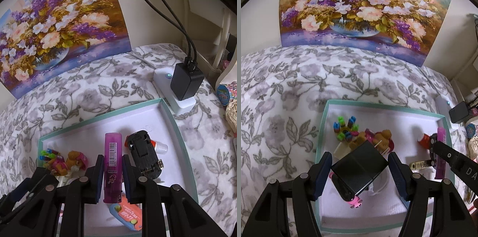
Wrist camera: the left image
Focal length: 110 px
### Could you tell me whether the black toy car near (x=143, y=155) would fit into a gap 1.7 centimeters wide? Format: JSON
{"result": false}

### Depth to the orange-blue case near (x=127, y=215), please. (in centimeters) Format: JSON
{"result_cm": 13.8}

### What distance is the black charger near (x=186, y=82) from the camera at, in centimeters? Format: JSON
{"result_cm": 13.6}

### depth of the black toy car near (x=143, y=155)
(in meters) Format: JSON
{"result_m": 0.150}

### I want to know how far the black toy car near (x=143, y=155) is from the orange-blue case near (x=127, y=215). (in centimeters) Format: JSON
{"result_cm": 10.3}

